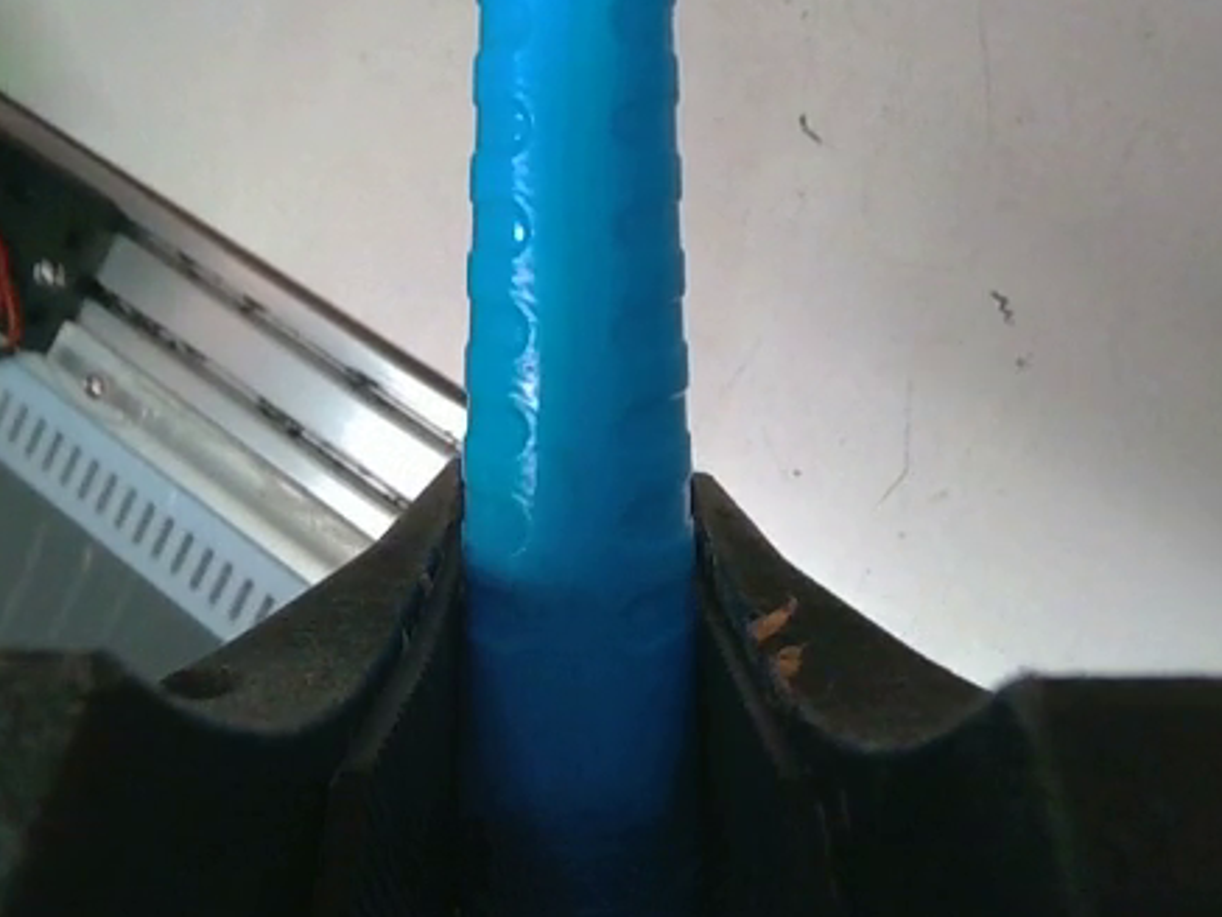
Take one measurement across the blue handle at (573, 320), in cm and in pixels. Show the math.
Actual size ~ 2.1 cm
Endpoints: (473, 320), (680, 320)
Size in pixels = 680 - 473 = 207 px
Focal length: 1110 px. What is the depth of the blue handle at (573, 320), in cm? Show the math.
Depth = focal length * actual size / size in pixels = 1110 * 2.1 / 207 = 11.3 cm
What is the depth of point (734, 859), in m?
0.080
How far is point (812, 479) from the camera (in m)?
0.355
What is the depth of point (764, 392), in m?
0.361
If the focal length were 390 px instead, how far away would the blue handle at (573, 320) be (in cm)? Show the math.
Depth = focal length * actual size / size in pixels = 390 * 2.1 / 207 = 4.0 cm
